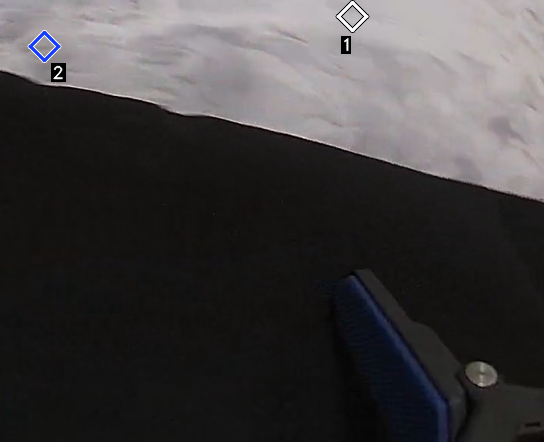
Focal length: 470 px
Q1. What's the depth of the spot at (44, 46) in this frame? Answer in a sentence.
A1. The z-distance from the camera to the spot at (44, 46) is 0.155 m.

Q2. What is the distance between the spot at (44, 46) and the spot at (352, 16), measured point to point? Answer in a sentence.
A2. distance from the spot at (44, 46) to the spot at (352, 16) is roughly 0.165 m

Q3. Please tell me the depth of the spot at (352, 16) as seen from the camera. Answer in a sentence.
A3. The distance from the camera to the spot at (352, 16) comes out to 0.239 m.

